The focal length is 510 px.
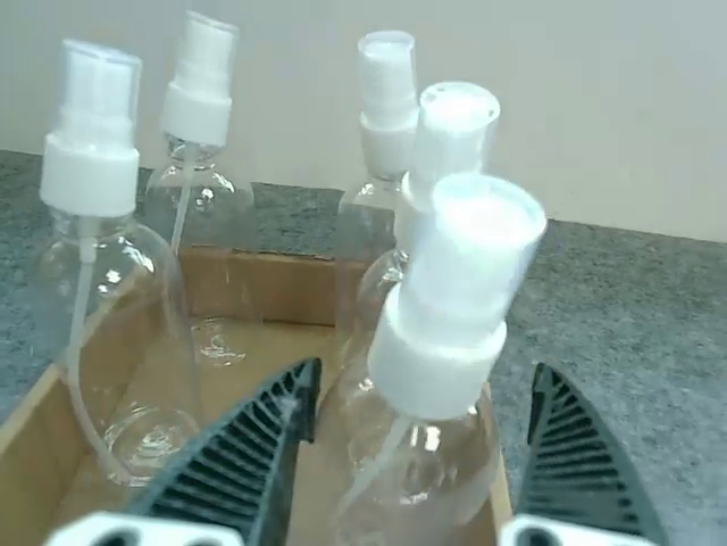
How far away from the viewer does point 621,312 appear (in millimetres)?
297

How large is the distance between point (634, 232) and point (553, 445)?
33.2 cm

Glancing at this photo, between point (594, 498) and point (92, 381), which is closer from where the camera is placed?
point (594, 498)

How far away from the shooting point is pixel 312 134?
38.2cm

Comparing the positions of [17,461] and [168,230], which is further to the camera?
[168,230]

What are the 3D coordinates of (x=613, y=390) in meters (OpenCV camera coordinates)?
(0.113, 0.056, 0.245)

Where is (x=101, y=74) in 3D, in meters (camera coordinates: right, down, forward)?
(-0.069, -0.050, 0.128)

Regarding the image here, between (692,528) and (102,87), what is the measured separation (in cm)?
24.2

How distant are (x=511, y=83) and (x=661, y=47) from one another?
3.68 inches

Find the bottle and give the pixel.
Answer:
[449, 286]

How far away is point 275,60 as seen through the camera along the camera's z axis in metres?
0.358

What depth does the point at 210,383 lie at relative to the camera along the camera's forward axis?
229 millimetres

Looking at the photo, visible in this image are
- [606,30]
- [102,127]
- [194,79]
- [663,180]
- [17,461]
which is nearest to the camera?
[102,127]

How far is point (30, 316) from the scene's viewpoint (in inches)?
10.17

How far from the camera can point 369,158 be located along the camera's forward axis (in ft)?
0.594

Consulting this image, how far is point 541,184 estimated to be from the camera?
1.253ft

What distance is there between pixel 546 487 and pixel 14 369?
24.0cm

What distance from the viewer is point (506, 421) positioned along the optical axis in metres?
0.225
